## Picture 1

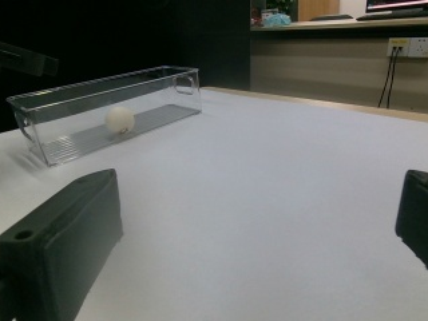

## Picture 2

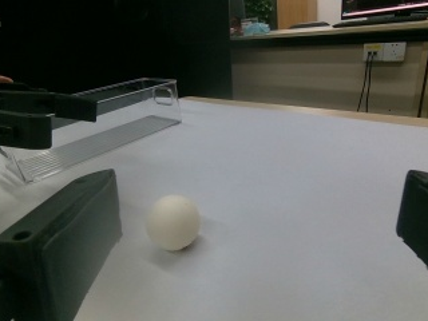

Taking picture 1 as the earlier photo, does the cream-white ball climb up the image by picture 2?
no
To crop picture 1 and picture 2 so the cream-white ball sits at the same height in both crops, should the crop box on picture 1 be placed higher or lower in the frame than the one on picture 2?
higher
